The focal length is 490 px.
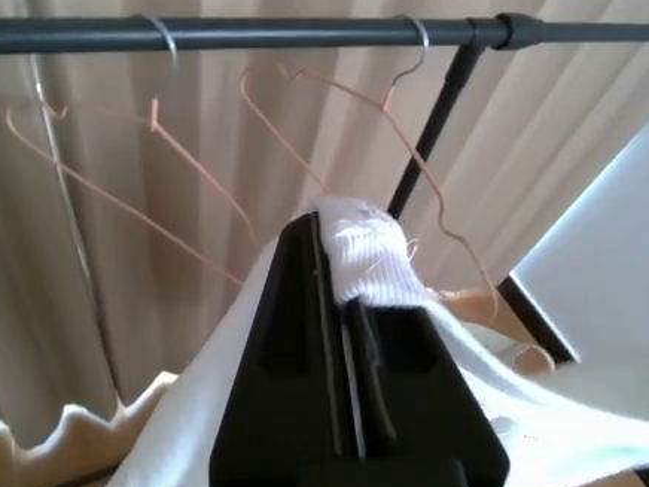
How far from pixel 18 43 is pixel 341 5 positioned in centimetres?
47.1

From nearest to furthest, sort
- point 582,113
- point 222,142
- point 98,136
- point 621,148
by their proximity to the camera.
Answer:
point 98,136 → point 222,142 → point 582,113 → point 621,148

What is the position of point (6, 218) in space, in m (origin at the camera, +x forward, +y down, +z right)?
(0.697, -0.038, -0.476)

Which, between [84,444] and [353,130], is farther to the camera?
[84,444]

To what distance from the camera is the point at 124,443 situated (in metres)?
1.248

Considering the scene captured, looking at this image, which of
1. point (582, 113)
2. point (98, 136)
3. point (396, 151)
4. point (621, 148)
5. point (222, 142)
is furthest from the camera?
point (621, 148)

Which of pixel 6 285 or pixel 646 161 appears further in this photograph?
pixel 646 161

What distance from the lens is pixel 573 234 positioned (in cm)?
161.1

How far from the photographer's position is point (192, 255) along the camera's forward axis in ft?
3.145

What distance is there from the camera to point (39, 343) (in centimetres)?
96.6

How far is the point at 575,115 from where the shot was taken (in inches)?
45.49

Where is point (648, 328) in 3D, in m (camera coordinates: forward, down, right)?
(1.456, 0.246, 0.932)

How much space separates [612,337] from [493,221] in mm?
565

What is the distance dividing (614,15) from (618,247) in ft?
2.589

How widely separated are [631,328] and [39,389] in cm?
162.4

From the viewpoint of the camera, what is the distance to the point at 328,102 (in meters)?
0.774

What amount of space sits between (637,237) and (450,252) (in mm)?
520

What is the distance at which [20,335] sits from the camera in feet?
2.991

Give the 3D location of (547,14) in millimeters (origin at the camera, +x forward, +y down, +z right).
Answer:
(844, -385, 372)

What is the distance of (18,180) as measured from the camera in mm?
647

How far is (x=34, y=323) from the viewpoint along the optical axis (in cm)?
91.6

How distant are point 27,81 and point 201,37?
0.344m

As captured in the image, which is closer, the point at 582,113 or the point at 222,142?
the point at 222,142
